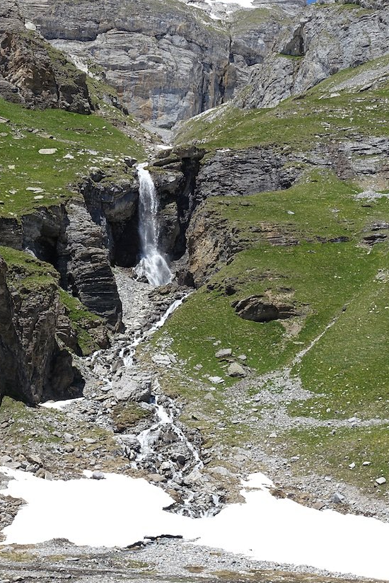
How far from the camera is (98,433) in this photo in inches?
1354

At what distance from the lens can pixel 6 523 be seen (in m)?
25.0

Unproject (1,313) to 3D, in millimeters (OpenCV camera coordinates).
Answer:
(-11135, 1288, 36450)

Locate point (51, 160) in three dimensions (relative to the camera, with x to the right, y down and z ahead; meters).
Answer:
(-15.18, -13.97, 67.89)

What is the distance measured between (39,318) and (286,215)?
2741cm

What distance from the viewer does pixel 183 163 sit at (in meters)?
70.3

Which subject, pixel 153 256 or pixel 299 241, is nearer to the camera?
pixel 299 241

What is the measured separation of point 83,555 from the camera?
73.2 feet

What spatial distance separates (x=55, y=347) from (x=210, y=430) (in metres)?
12.1

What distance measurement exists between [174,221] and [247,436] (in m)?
35.8

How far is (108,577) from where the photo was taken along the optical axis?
62.7 ft

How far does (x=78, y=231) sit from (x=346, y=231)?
23.3 meters

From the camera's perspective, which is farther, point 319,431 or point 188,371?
point 188,371

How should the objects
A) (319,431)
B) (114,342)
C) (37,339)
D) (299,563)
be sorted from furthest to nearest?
(114,342) > (37,339) > (319,431) > (299,563)

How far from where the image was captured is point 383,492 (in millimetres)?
26432

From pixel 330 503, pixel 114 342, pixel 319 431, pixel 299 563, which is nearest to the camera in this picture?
pixel 299 563

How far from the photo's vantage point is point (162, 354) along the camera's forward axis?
43.4m

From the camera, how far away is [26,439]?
32.0m

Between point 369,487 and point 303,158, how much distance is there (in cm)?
4712

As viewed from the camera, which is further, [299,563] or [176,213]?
[176,213]

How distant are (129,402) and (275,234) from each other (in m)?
23.5

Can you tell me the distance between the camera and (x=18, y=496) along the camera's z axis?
27.1 meters

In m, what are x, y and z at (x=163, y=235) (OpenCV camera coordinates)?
(-3.19, -5.76, 65.61)
